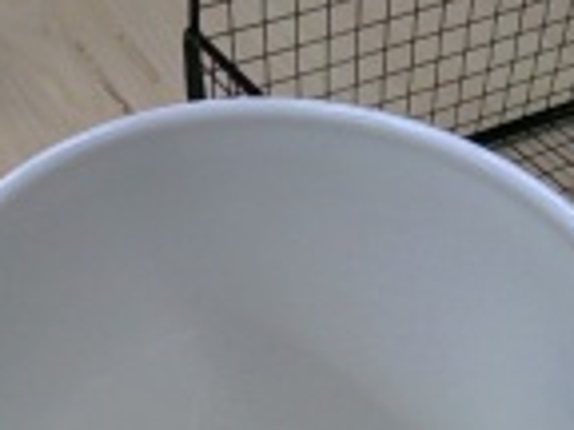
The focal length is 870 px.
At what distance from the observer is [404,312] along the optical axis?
0.099 metres

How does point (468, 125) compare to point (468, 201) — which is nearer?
point (468, 201)

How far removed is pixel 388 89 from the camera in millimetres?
446

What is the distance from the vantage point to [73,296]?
0.092 meters

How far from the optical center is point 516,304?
8.9cm

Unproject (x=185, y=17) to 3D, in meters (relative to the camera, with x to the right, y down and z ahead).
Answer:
(-0.060, -0.112, 0.506)

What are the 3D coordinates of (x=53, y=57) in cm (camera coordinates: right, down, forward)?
(-13.0, -8.7, 47.9)

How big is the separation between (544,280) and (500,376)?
0.52 inches

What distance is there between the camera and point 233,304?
103mm

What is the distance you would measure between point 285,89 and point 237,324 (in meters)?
0.352

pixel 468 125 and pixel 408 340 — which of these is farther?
pixel 468 125

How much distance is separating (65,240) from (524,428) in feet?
0.167

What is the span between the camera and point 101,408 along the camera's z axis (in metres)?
0.100

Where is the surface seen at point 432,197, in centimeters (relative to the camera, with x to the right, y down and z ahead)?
(1.4, -0.2, 9.1)

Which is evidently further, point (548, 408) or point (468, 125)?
point (468, 125)

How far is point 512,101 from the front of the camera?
0.434 meters

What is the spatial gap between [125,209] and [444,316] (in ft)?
0.119

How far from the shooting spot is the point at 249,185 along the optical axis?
0.311 feet

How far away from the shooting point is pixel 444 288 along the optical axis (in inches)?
3.73

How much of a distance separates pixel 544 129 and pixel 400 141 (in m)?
0.342
